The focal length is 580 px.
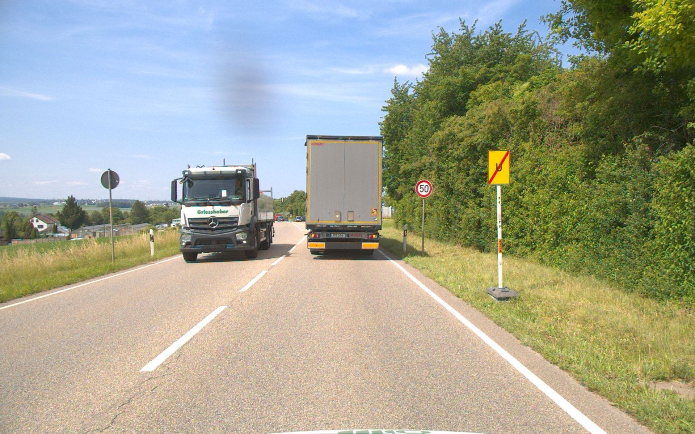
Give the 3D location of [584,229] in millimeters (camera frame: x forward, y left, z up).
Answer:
(13142, -5208, -341)

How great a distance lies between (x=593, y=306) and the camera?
9.13m

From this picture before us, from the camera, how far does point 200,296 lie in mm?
11177

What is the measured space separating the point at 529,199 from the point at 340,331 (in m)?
10.1

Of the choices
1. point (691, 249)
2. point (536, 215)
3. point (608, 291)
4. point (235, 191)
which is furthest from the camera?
point (235, 191)

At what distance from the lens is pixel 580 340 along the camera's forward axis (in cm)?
677

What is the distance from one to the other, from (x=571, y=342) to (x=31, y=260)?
1597 cm

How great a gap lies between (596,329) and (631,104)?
9.12m

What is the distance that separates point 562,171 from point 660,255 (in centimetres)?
448

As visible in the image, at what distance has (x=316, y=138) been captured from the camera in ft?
61.7

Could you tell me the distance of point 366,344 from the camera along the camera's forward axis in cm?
691

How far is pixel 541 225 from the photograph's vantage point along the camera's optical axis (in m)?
15.8

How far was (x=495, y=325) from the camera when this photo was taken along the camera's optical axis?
8.25m

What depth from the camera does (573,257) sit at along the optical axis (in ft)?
41.6

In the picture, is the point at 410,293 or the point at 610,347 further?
the point at 410,293

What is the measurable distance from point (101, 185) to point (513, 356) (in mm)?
16482

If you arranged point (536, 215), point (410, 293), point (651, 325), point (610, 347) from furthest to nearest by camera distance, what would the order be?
point (536, 215)
point (410, 293)
point (651, 325)
point (610, 347)

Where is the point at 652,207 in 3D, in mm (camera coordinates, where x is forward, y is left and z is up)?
(10668, -5455, 102)

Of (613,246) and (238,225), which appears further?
(238,225)

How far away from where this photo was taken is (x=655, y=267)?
33.4 feet

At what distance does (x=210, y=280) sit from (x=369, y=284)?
13.0ft

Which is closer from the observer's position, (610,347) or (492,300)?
(610,347)

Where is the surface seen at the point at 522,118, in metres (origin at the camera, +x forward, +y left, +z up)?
(18.64, -5.41, 2.89)
